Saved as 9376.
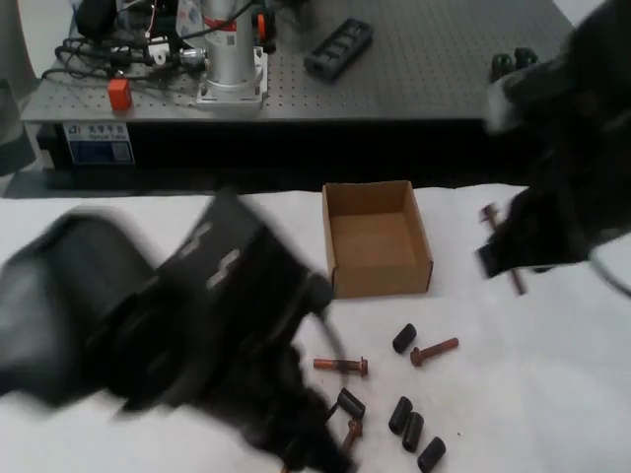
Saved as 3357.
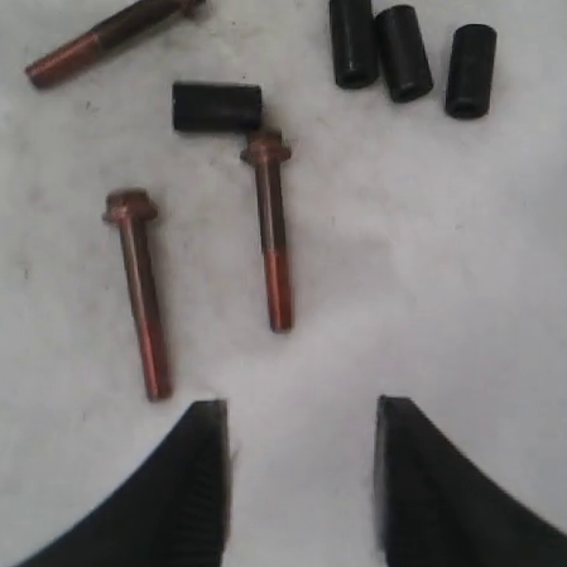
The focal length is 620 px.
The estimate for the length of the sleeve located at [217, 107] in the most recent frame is 33 mm.
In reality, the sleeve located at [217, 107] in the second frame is 18 mm wide.
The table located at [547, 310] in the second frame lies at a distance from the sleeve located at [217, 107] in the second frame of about 154 mm.
